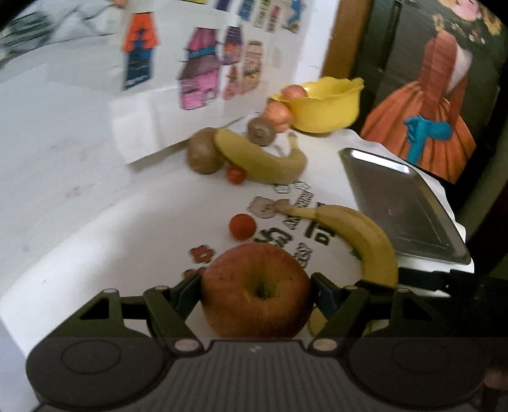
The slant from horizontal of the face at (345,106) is 83 degrees.
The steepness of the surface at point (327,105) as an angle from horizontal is 68 degrees.
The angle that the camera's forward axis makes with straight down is 52 degrees.
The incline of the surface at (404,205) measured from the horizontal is 4 degrees.
